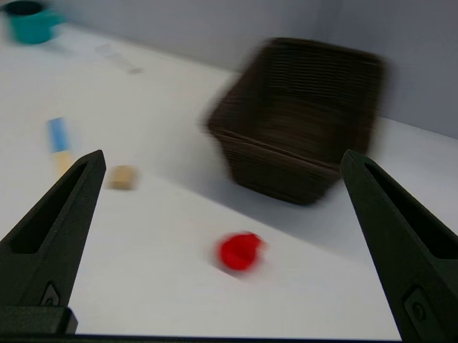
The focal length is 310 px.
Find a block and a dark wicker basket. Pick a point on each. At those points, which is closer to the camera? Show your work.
Block: pixel (123, 177), depth ~ 42.2 cm
Dark wicker basket: pixel (293, 116), depth ~ 52.9 cm
Compare the depths: 42.2 < 52.9
Closer: block
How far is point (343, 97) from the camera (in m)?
0.519
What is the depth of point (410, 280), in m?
0.081
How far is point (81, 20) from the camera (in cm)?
75.2
